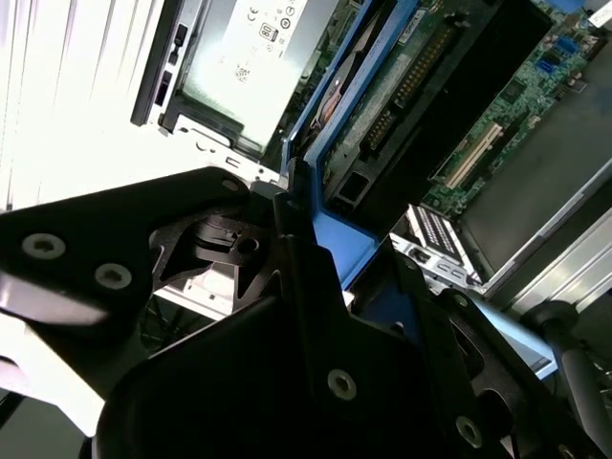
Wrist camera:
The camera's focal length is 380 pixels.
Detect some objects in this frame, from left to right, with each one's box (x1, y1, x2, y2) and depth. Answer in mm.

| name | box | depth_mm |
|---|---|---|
| green circuit board | [323, 0, 461, 186] | 119 |
| green circuit board | [424, 2, 606, 218] | 384 |

